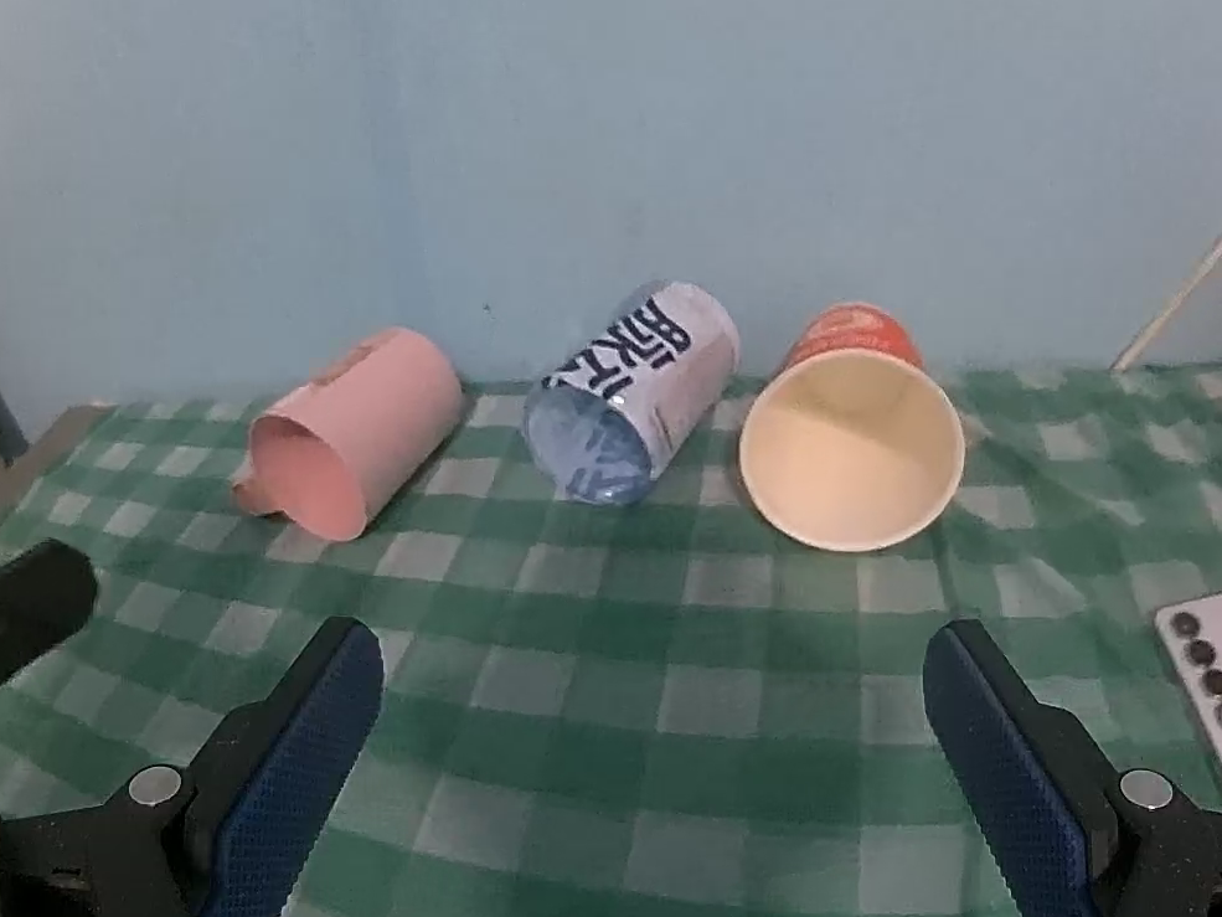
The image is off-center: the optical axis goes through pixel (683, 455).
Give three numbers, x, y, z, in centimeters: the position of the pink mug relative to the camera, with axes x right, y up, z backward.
(-13.4, -0.4, -32.0)
